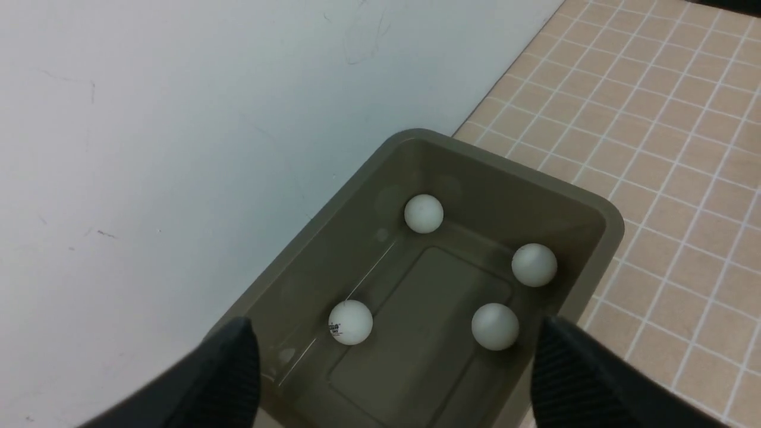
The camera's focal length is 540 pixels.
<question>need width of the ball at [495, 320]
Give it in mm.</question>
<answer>I'd put it at 39 millimeters.</answer>
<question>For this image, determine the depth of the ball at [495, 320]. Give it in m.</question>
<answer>I'd say 0.452 meters.</answer>
